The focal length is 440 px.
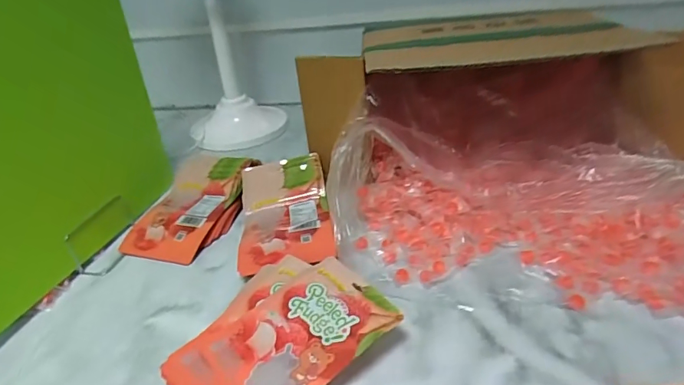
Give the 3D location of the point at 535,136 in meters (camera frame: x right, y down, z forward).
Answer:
(0.341, -0.099, 0.780)

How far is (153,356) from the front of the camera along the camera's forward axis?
1.991ft

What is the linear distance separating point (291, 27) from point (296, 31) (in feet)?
0.115

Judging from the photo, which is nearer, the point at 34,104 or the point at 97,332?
the point at 97,332

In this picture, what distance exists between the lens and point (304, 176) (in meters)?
0.841

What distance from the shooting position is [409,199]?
0.771m

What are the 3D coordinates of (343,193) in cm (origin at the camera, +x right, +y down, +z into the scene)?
(0.3, 0.2, 75.6)

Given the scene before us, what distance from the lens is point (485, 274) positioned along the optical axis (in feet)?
2.223

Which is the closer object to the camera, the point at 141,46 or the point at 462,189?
the point at 462,189

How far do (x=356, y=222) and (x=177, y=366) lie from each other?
0.383 metres

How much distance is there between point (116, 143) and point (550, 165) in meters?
0.925

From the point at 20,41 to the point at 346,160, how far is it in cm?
66.3

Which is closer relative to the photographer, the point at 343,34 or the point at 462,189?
the point at 462,189

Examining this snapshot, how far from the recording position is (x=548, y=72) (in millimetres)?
811

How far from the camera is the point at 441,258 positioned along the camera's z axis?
69.1 centimetres

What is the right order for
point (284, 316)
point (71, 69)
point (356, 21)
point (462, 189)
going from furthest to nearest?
point (356, 21), point (71, 69), point (462, 189), point (284, 316)

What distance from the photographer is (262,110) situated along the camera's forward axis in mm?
1214

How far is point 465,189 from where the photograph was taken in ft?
2.479

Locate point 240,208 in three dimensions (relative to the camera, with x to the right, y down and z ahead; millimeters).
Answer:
(-192, 31, 837)

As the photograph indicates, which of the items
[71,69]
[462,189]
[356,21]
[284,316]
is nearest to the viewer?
[284,316]

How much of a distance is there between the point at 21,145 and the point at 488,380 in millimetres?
1066

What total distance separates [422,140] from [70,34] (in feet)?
2.246

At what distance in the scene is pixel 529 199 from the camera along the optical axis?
0.743 meters
